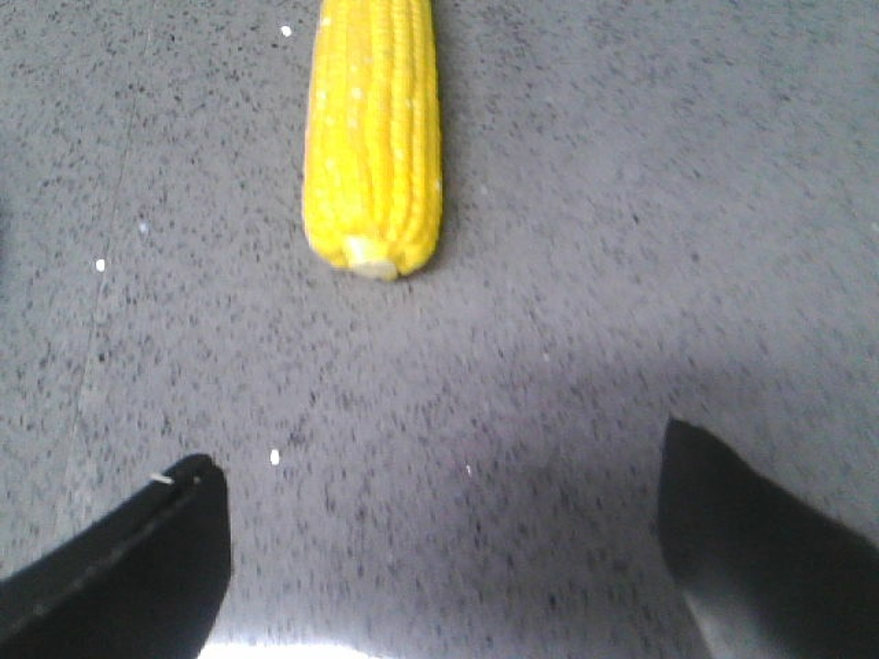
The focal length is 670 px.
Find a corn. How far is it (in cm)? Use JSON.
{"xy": [374, 168], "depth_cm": 23.6}
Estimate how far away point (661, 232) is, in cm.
27.4
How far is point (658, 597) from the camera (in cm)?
23.1
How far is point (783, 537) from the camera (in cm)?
8.2
